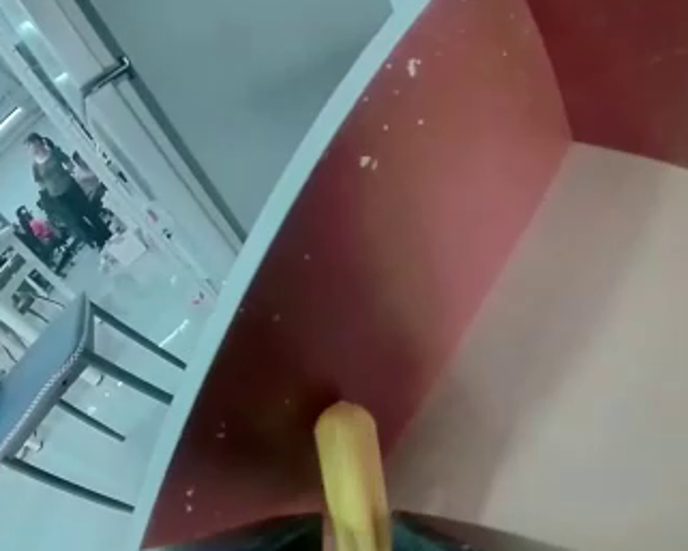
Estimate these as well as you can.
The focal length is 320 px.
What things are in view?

There is a yellow rod-like object, a red-sided surface with a pale panel, a stool, a door, and people and furniture in the background.

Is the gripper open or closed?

I can't tell, because the gripper's fingers aren't shown clearly enough.

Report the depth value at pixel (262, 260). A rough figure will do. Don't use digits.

seventy-two millimetres

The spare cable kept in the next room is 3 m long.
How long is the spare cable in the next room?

The spare cable is 3 m long.

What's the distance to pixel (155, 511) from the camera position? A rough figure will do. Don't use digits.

seventy millimetres

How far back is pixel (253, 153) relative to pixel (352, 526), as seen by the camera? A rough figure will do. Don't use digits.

three hundred forty-eight millimetres

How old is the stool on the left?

Can't tell from the photo.

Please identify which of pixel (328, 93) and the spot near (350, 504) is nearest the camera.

the spot near (350, 504)

